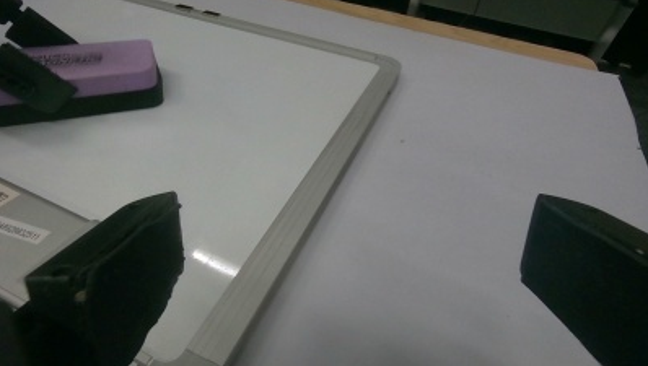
d(the board at x=297, y=212, the point at x=209, y=113)	10.9 cm.
extra depth of the point at x=240, y=103 over the point at x=21, y=246	10.5 cm.
far object the eraser at x=93, y=61 vs the board at x=297, y=212	The eraser.
nearest to cam (the point at x=121, y=101|the point at x=264, y=54)	The point at x=121, y=101.
